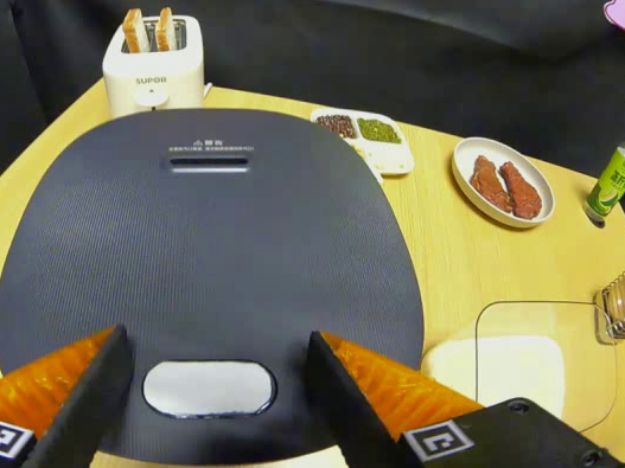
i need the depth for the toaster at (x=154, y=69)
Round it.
34 centimeters.

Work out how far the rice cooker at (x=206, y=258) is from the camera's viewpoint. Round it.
17 centimeters.

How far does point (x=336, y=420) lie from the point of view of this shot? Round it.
12 centimeters.

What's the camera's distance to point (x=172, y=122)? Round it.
21 centimeters.

